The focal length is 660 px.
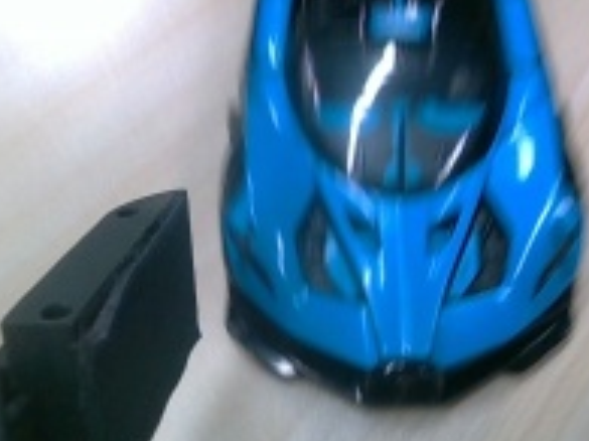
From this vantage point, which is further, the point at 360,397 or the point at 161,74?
the point at 161,74

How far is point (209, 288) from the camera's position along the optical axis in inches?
5.44

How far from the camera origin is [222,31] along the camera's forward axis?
17.3cm

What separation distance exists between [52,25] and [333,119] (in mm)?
94

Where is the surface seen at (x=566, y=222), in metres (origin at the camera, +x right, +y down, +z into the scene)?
(0.050, 0.000, 0.116)

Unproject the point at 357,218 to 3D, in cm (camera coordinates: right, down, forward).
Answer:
(1.2, 0.0, 11.9)

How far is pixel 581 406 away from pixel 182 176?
9.7cm

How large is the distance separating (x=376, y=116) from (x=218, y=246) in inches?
1.75

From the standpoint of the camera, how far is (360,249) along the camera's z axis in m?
0.118

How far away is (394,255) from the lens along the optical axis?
117 millimetres

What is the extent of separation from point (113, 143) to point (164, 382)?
0.287 feet

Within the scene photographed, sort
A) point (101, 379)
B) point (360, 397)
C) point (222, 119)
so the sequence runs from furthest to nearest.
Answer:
point (222, 119) > point (360, 397) > point (101, 379)

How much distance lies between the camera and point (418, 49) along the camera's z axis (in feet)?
0.426

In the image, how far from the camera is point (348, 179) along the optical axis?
0.122 m

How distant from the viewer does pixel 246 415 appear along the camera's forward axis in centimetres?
12.6

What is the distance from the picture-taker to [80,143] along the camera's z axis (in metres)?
0.158

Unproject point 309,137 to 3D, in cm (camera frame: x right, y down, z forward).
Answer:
(0.3, -1.6, 12.5)

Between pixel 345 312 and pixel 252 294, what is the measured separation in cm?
1.8

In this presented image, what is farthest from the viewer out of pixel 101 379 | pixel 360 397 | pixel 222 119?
pixel 222 119

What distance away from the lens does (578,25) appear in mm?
167

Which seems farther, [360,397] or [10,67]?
[10,67]

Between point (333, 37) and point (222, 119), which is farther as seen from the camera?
point (222, 119)
